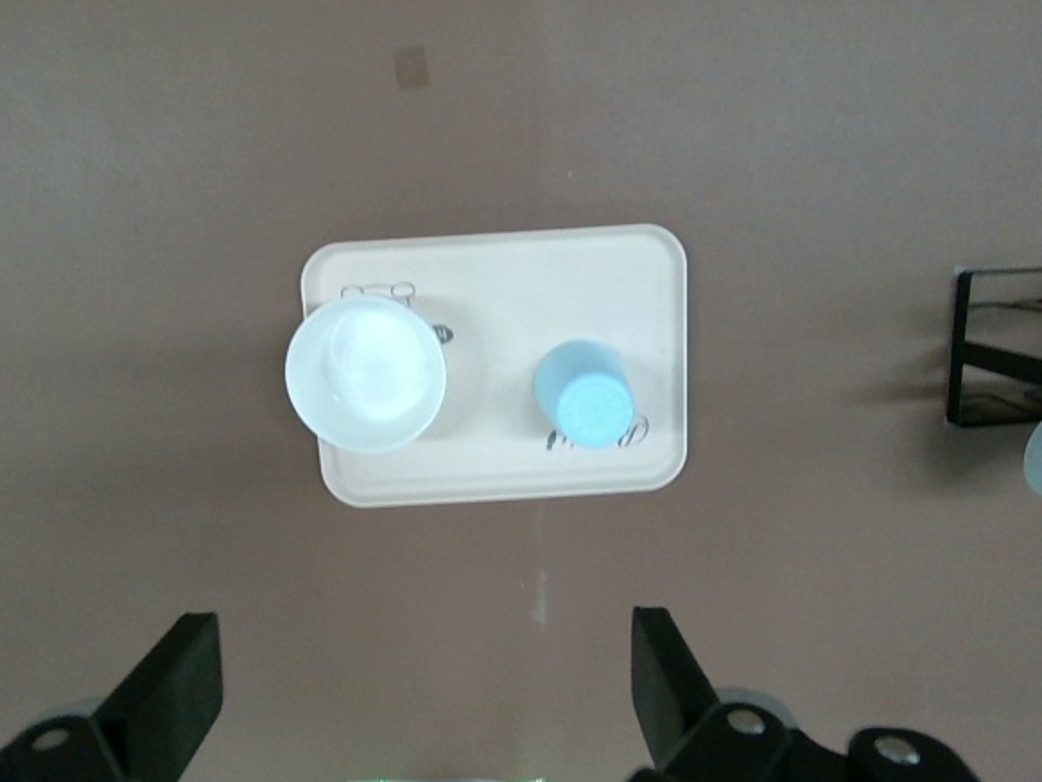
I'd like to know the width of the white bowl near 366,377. 0.119 metres.
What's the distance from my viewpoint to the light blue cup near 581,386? 0.485 metres.
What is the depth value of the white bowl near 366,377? 0.557 metres.
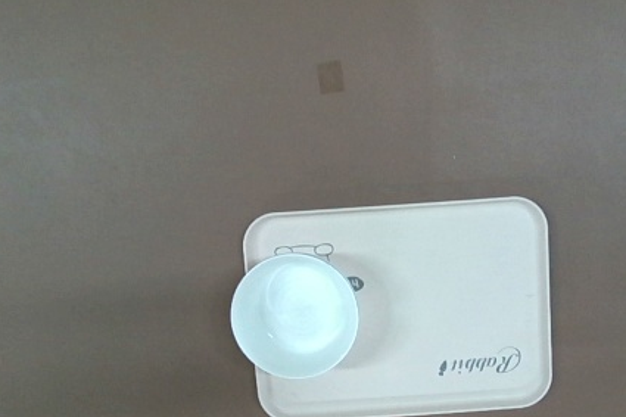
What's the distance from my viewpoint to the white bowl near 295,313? 0.573 metres.
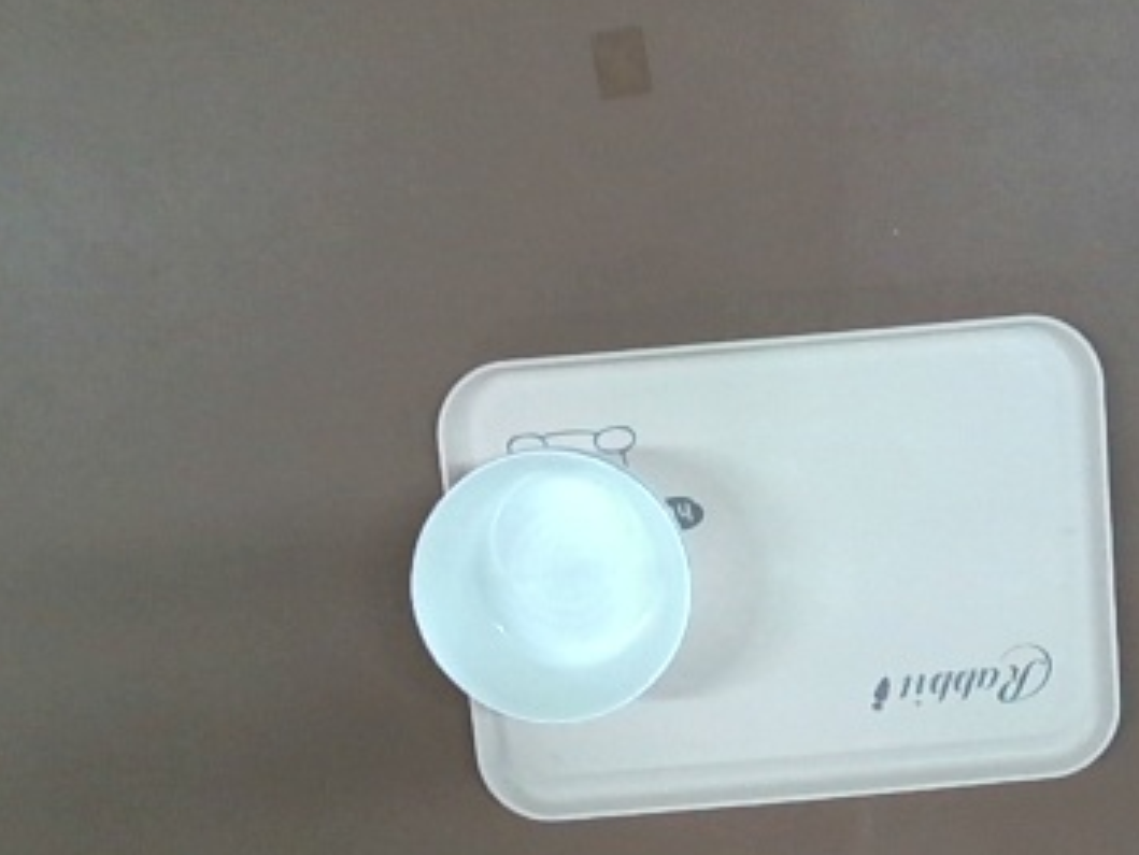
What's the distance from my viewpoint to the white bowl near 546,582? 0.574 metres.
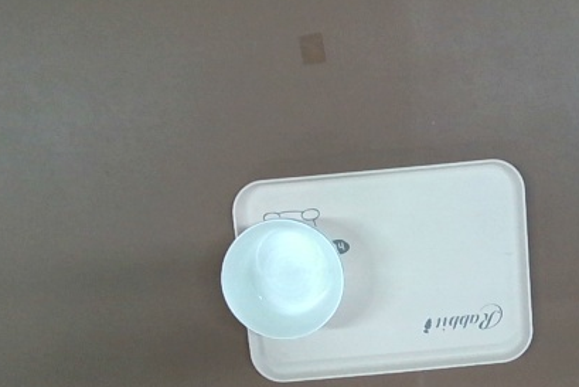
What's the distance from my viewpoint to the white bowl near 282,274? 0.574 metres.
